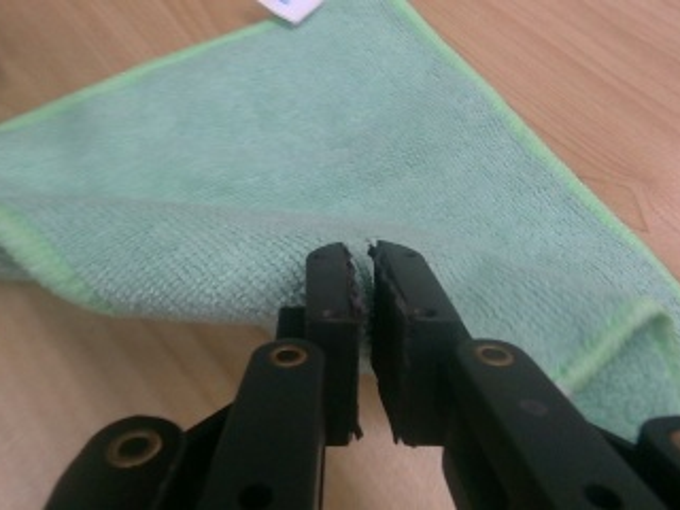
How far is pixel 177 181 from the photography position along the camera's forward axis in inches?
6.98

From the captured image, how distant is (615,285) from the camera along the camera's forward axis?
0.505ft

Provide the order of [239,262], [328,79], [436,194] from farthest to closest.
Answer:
[328,79], [436,194], [239,262]

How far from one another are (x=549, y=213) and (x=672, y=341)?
59 mm

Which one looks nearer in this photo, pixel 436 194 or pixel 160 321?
pixel 160 321

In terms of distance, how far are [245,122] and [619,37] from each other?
7.23 inches

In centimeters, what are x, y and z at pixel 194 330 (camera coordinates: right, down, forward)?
(-5.0, 2.6, 15.5)

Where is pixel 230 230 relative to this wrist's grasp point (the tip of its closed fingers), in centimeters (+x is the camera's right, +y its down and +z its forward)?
(-3.4, -1.3, 1.2)

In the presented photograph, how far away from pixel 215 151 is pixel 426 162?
8.5 cm

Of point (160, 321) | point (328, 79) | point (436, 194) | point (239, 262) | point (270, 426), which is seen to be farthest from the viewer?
point (328, 79)

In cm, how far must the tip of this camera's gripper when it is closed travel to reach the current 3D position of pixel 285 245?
2.1

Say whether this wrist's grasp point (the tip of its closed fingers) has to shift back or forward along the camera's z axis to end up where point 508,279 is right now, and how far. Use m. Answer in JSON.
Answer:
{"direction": "forward", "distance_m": 0.029}

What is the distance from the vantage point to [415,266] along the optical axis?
0.10m

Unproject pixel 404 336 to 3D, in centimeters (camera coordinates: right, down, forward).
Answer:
(1.1, 1.4, 7.7)

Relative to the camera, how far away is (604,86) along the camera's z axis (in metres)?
0.21

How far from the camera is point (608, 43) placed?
22.4 centimetres

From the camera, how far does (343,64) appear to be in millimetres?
209

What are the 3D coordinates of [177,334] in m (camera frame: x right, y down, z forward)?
(-0.055, 0.027, 0.154)

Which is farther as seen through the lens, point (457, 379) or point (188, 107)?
point (188, 107)

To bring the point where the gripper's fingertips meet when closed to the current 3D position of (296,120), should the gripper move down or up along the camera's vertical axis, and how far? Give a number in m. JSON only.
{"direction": "up", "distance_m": 0.063}

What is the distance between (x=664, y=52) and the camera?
22.3cm

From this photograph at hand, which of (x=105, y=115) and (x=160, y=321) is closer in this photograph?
(x=160, y=321)

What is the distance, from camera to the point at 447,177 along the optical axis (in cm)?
18.2

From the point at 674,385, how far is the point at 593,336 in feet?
0.09

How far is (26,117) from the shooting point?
188 millimetres

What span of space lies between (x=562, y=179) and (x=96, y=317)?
18.0 centimetres

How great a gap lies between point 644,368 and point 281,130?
149 mm
